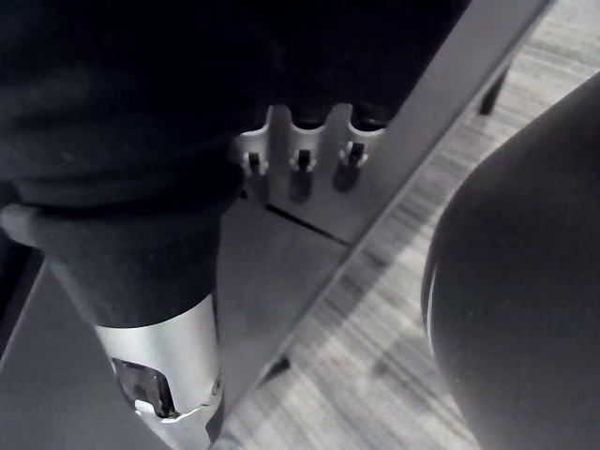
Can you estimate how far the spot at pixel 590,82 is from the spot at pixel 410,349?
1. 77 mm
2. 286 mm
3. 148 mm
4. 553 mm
4. 553 mm
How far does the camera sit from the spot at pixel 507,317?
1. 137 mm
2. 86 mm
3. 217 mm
2. 86 mm
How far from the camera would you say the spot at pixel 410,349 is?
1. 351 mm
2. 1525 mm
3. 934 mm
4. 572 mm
4. 572 mm
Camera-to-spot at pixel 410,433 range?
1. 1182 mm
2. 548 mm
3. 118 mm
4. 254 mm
2. 548 mm
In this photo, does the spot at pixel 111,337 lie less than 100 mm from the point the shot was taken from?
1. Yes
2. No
1. Yes
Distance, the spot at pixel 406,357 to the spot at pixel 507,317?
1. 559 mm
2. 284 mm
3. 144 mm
1. 559 mm
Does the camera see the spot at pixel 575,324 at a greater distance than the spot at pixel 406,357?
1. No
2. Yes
1. No
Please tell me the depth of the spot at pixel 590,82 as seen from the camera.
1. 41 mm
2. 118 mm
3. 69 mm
2. 118 mm
